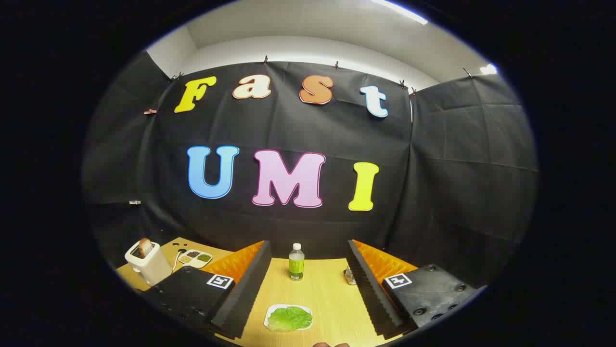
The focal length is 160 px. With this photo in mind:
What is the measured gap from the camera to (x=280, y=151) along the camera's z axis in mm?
787

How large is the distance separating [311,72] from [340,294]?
1.418 metres

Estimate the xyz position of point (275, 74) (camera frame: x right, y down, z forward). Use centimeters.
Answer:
(-24.7, -79.6, 79.7)

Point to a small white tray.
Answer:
[267,315]

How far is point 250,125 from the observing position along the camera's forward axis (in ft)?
2.508

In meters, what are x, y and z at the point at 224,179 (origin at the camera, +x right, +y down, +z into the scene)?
(-0.459, -0.002, 0.740)

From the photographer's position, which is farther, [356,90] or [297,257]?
[356,90]

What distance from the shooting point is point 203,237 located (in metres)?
0.733

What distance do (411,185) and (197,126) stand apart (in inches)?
54.49

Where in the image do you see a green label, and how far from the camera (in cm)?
(296, 265), 52.2 cm

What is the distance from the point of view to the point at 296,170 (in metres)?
0.792

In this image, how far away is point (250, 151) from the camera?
762 mm

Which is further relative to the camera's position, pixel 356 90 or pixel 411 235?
pixel 356 90

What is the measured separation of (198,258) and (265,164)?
67.2cm

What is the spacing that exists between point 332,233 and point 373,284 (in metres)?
0.806

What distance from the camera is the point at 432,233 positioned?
641 mm

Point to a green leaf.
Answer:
(289, 318)

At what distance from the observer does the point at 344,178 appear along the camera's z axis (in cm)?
83.3

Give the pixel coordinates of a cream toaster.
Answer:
(148,265)

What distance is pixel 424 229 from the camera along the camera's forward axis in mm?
698
